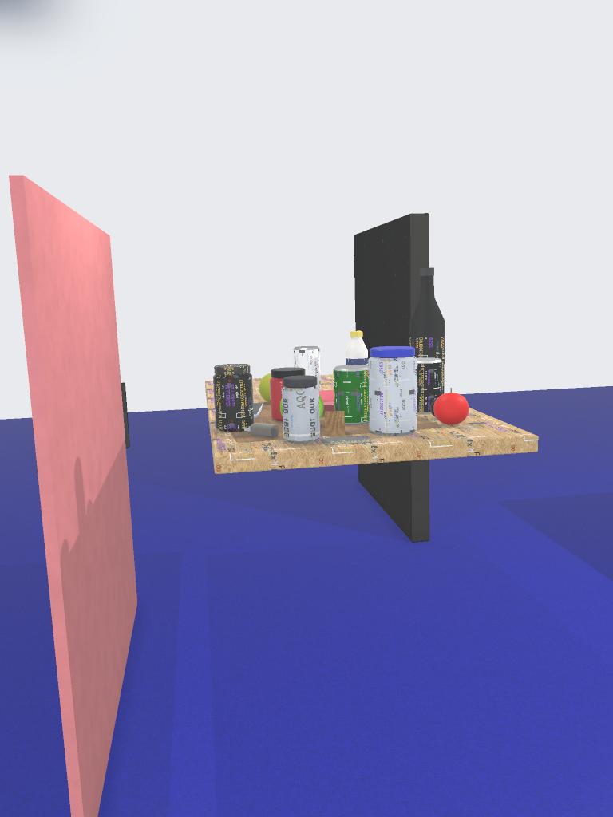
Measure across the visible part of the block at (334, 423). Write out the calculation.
Actual span ≈ 4.3 cm
Endpoints: (334, 411), (334, 435)
Apparent span = 435 - 411 = 24 px
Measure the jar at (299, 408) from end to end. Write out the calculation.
Actual span ≈ 11.5 cm
Endpoints: (299, 376), (301, 443)
Apparent span = √((301 - 299)² + (443 - 376)²) = 67 px
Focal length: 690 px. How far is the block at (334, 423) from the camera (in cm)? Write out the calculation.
Distance = focal length · actual span / apparent span = 690 · 4.3 / 24 = 123.6 cm
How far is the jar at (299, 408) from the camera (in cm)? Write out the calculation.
Distance = focal length · actual span / apparent span = 690 · 11.5 / 67 = 118.4 cm
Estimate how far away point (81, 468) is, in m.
1.325
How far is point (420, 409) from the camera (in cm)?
143.2
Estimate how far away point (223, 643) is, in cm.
192.5
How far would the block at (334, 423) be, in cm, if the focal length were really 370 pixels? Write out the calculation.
Distance = focal length · actual span / apparent span = 370 · 4.3 / 24 = 66.3 cm
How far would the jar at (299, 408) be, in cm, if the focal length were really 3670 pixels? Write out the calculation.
Distance = focal length · actual span / apparent span = 3670 · 11.5 / 67 = 629.9 cm
